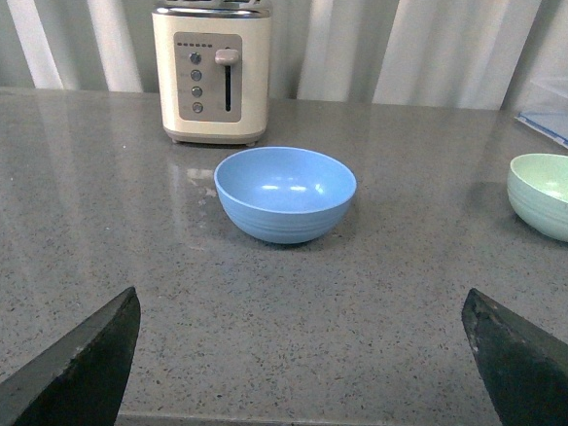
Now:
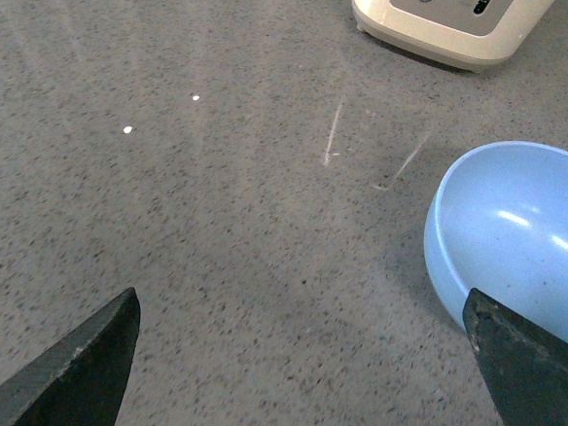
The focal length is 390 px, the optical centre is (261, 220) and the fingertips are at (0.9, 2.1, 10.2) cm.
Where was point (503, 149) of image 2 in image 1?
[244, 155]
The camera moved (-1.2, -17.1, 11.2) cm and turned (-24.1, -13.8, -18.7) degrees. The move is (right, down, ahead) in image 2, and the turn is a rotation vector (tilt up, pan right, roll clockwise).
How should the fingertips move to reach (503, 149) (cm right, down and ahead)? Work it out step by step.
Match in image 1: (244, 155)
Lens distortion: small
Corrected for the turn = (244, 155) rotated by (24.1, 13.8, 18.7) degrees = (402, -26)
Parallax in y = -26 − 149 = -175 px
Pixels from centre = -26 − 220 = -246 px
Depth = (focal length × move down − pixels from centre × move ahead) / parallax = (390 × (-17.1) − (-246) × 11.2) / (-175) = (-6669 − (-2755.2)) / (-175) = -3913.8 / (-175) = 22.4 cm
Right of the camera ≈ 14.1 cm
Down from the camera ≈ -4.1 cm
From the fingertips = (right, down, depth) − fingertips = (14.1, -4.1, 22.4) − (0.9, 2.1, 10.2) = (13.2, -6.2, 12.2) cm
If I closed now, would that point be between the fingertips? no
